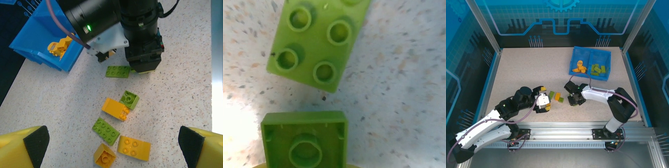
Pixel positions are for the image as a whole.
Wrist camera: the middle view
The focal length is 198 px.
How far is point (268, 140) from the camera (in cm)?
7.6
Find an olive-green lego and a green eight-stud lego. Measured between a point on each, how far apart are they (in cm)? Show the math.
Olive-green lego: pixel (305, 135), depth ≈ 7.8 cm
Green eight-stud lego: pixel (323, 34), depth ≈ 8.0 cm
Difference across the image ≈ 4.1 cm
Depth difference = 8.0 − 7.8 = 0.2 cm
Total distance = √(difference across the image² + depth difference²) = √(4.1² + 0.2²) = 4.1 cm
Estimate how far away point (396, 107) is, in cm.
9.6
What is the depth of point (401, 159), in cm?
10.4
